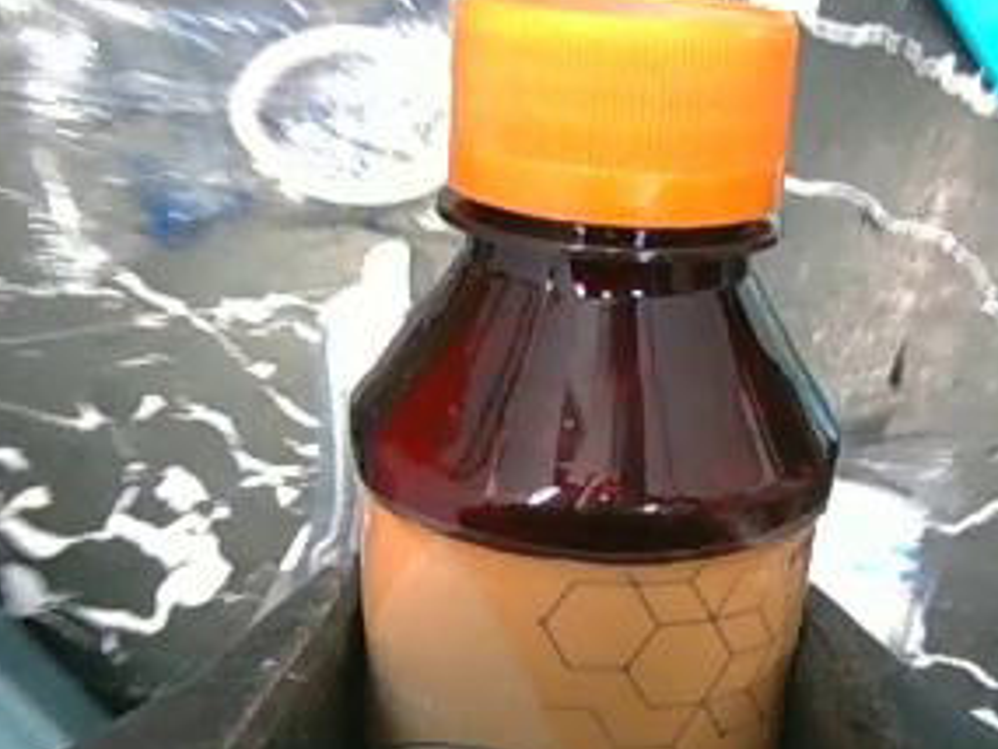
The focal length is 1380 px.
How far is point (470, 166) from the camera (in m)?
0.11
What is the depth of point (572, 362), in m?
0.11
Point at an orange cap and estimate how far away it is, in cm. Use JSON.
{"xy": [611, 106], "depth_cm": 10.5}
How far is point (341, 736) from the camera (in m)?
0.12
